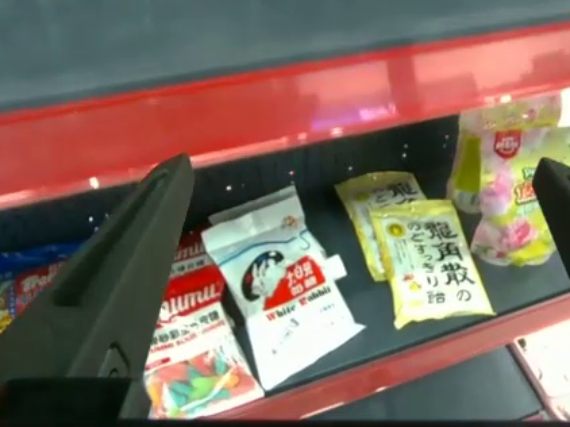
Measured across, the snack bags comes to 12.4 centimetres.
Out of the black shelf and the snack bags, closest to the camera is the black shelf.
